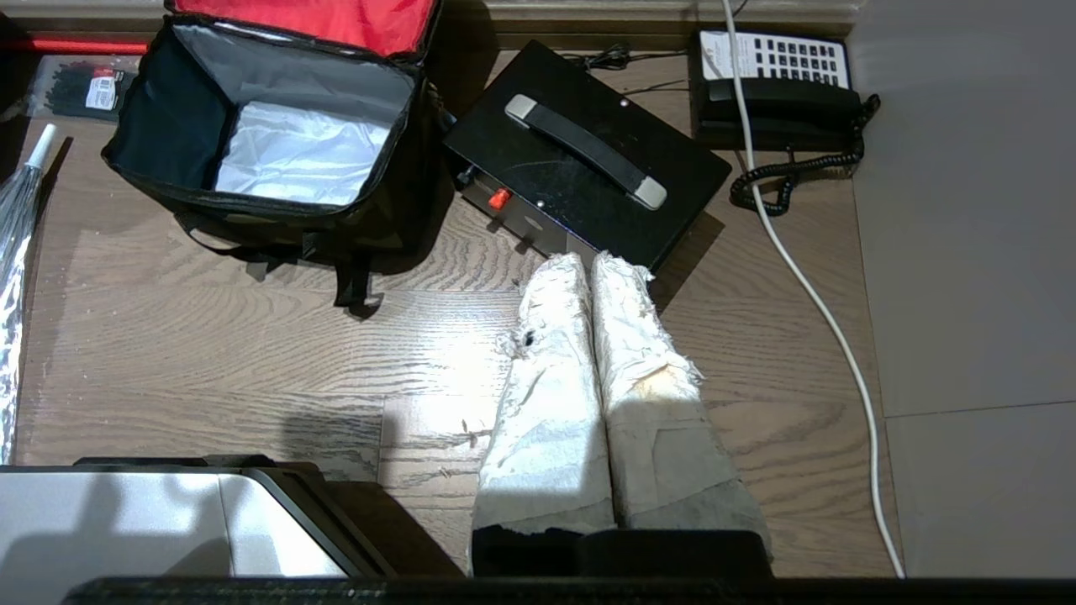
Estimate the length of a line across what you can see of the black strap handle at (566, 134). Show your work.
Actual span ≈ 20.1 cm
Endpoints: (512, 99), (664, 200)
Apparent span = sqrt((664 - 512)^2 + (200 - 99)^2) = 182 px
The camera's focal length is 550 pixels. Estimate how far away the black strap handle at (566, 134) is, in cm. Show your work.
Depth = focal length * actual span / apparent span = 550 * 20.1 / 182 = 60.7 cm
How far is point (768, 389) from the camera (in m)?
0.66
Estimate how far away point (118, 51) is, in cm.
79.1
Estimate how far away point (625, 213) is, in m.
0.57
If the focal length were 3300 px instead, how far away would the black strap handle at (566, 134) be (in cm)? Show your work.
Depth = focal length * actual span / apparent span = 3300 * 20.1 / 182 = 364.5 cm
